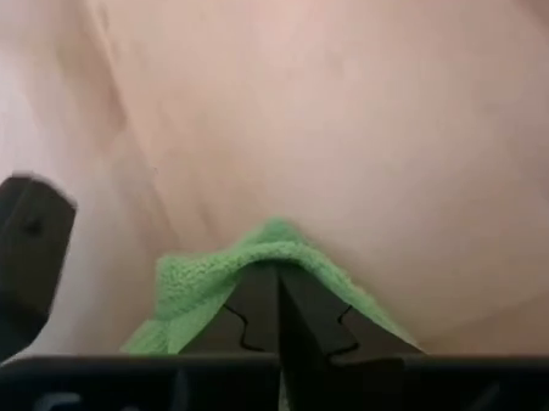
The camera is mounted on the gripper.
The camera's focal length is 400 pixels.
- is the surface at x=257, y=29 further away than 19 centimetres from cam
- no
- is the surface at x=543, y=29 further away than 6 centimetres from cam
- yes
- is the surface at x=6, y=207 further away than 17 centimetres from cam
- no
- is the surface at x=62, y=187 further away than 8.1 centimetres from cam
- yes
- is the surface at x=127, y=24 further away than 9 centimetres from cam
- yes
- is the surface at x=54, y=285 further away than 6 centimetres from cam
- yes
